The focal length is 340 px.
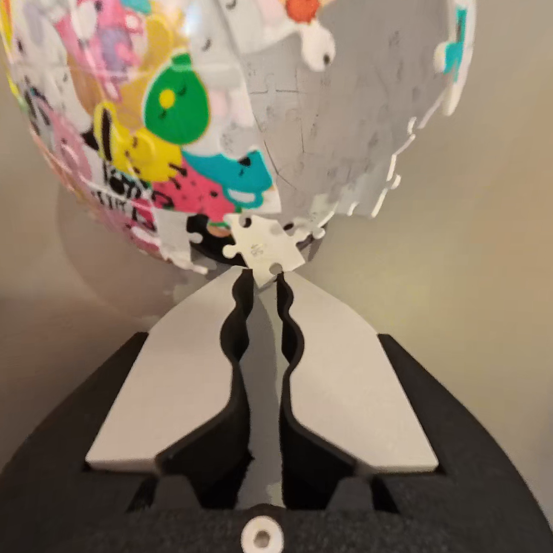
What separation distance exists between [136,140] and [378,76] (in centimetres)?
4.8

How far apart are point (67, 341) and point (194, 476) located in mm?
132

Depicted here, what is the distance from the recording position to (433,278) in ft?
0.598

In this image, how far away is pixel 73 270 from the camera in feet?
0.561

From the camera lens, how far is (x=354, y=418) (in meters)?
0.070

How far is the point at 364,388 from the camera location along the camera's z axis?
3.03 inches

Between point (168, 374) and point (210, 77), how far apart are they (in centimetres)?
6.1

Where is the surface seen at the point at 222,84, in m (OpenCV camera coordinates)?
(-0.009, -0.032, 0.062)

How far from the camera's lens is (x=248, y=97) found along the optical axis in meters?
0.063

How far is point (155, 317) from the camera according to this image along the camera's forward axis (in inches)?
6.66

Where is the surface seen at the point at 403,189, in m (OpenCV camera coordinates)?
(0.068, -0.045, 0.191)

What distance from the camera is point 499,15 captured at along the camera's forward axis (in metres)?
0.214

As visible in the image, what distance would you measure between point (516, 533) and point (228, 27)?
9.2cm

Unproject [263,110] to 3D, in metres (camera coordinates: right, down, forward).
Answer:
(-0.002, -0.029, 0.064)

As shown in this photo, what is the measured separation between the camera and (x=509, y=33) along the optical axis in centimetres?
21.3

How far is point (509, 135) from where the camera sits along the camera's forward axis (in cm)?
20.1
